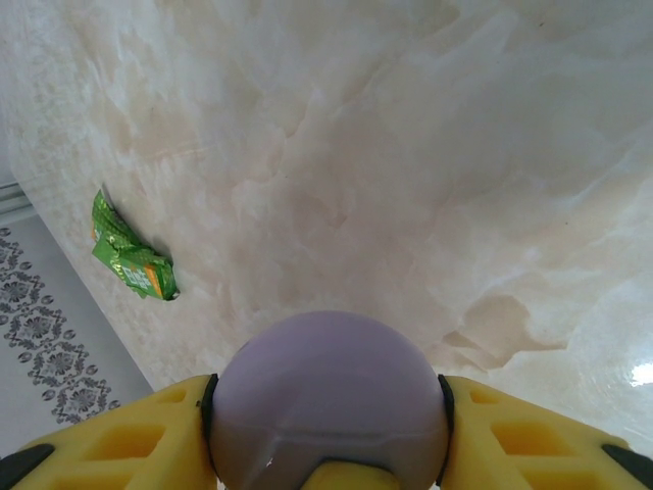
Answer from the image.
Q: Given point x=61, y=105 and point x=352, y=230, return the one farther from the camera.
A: Point x=61, y=105.
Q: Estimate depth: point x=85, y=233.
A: 44.7 centimetres.
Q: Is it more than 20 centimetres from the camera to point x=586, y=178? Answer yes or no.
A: No.
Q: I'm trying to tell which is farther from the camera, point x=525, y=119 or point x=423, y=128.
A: Point x=423, y=128.
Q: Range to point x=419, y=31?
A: 12.3 centimetres.
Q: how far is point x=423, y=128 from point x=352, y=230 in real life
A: 5.7 centimetres.
